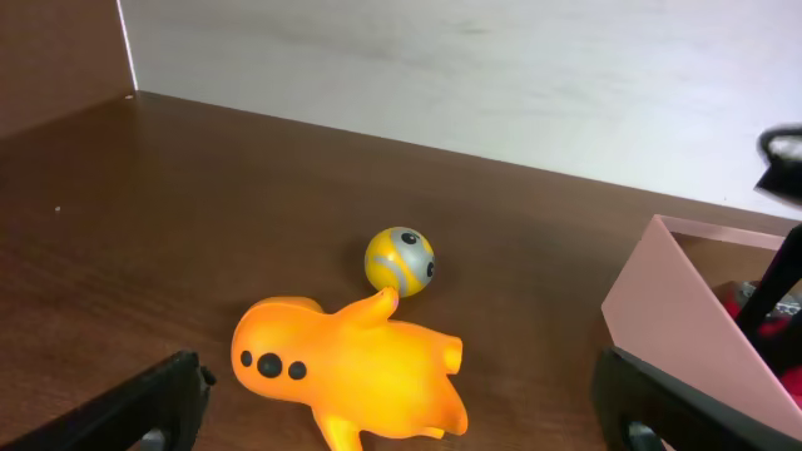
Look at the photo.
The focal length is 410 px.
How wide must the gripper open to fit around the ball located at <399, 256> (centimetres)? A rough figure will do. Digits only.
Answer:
5
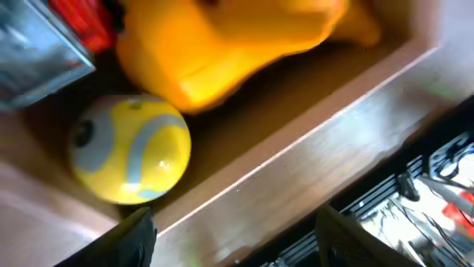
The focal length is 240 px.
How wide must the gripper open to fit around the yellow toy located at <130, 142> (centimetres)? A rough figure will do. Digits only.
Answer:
5
